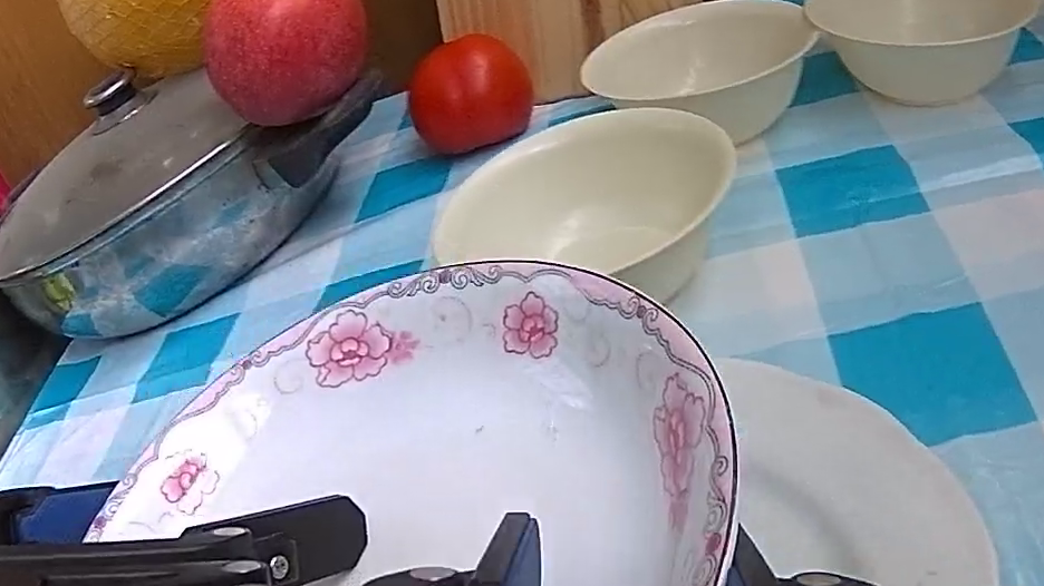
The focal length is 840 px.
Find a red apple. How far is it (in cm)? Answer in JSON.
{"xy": [287, 19], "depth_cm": 34.0}
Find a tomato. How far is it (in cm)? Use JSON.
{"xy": [473, 85], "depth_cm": 43.6}
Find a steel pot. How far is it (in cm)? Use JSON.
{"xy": [170, 195], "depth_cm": 36.5}
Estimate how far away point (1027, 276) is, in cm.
27.3
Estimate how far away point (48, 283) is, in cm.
36.8
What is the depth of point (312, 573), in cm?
17.4
